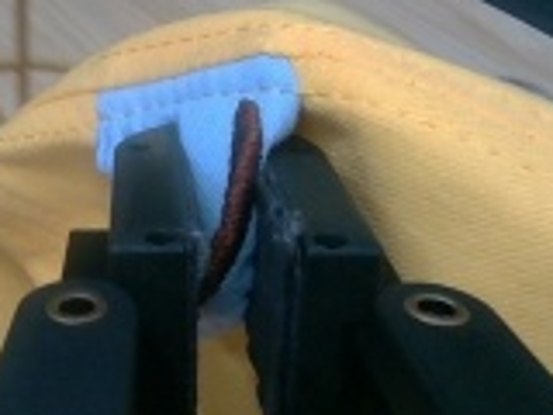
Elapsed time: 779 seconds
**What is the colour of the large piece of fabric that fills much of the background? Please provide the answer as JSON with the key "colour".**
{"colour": "yellow"}

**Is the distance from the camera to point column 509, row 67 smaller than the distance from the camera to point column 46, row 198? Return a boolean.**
False

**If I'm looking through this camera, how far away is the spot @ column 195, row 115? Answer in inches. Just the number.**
4.1

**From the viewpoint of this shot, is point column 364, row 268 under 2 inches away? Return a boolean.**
False

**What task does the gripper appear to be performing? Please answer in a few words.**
Grasping a cord loop on fabric

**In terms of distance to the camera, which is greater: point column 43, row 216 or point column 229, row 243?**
point column 43, row 216

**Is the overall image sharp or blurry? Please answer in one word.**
Blurry

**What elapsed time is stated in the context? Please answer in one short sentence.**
The stated elapsed time is 779 seconds.

